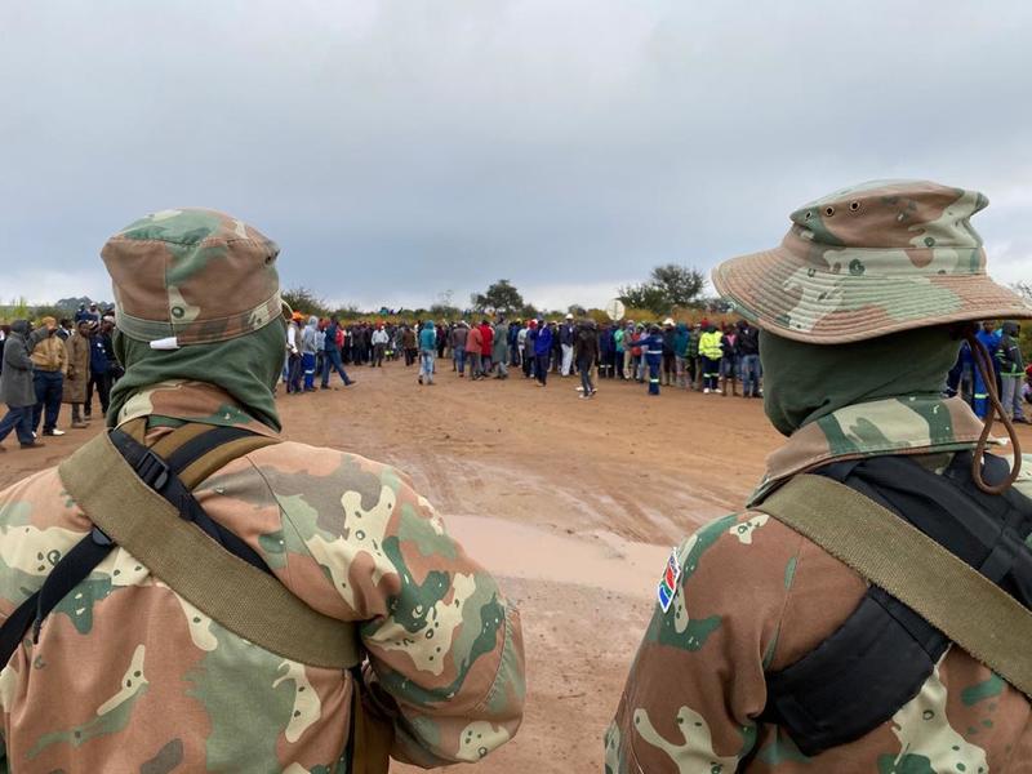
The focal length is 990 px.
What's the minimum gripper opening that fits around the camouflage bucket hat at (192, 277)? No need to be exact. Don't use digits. Nineteen centimetres
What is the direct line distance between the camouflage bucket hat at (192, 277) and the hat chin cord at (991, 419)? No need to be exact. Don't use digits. Eighty-eight centimetres
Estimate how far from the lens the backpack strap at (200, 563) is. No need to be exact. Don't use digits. One hundred five centimetres
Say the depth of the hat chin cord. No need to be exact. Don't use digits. One hundred five centimetres
